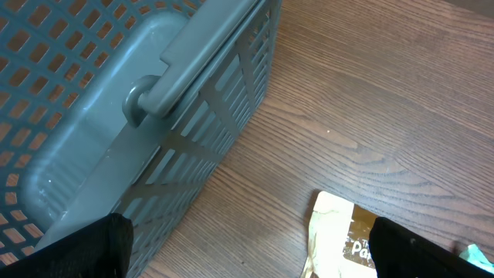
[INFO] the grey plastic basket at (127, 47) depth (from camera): 39.1 cm
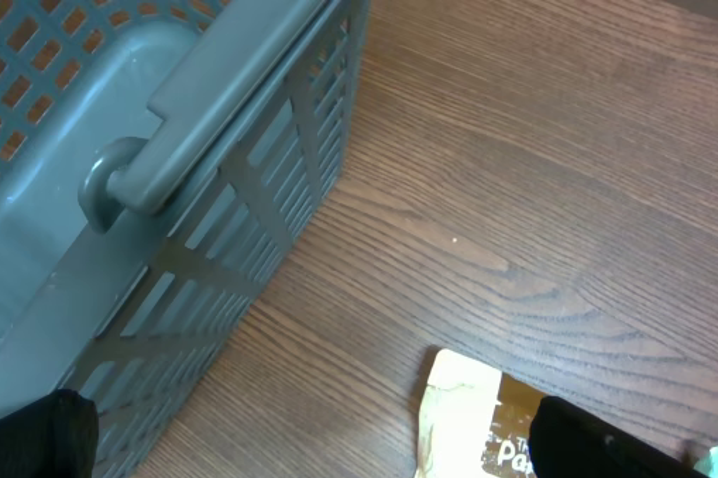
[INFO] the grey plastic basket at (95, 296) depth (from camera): 11.5 cm
